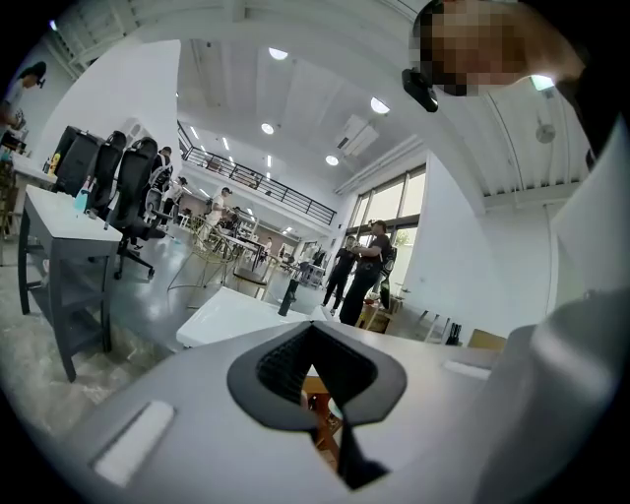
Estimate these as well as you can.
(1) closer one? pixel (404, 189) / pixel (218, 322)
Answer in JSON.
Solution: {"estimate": "pixel (218, 322)"}
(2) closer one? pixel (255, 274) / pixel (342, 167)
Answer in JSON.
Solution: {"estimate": "pixel (255, 274)"}
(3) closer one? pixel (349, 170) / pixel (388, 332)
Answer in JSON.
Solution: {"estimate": "pixel (388, 332)"}
